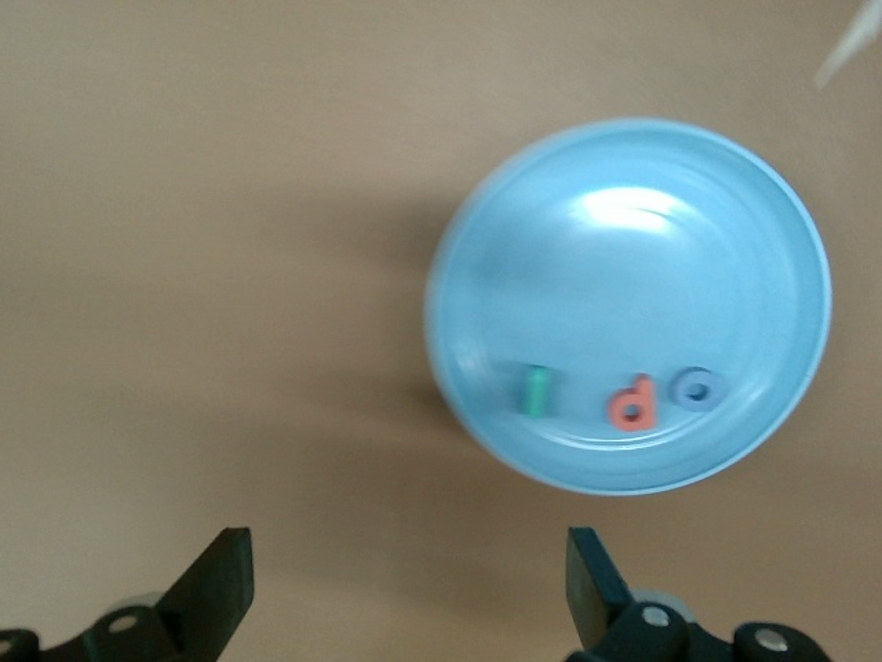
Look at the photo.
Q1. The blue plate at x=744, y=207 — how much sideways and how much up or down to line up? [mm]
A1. 160 right, 118 up

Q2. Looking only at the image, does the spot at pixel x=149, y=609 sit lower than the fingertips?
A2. yes

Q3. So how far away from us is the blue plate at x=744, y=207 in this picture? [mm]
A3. 265

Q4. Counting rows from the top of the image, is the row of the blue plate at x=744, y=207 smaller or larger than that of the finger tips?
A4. smaller

